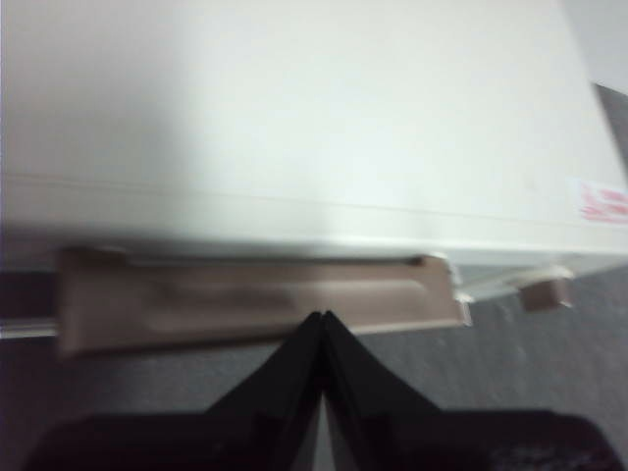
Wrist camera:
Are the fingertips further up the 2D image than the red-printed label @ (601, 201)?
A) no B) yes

A

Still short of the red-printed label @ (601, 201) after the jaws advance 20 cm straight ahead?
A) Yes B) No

B

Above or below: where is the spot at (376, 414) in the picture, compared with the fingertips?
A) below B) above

A

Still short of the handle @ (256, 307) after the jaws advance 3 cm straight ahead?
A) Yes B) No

B

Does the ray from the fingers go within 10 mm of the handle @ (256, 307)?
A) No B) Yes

A

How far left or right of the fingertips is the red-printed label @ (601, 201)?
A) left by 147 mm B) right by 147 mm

B

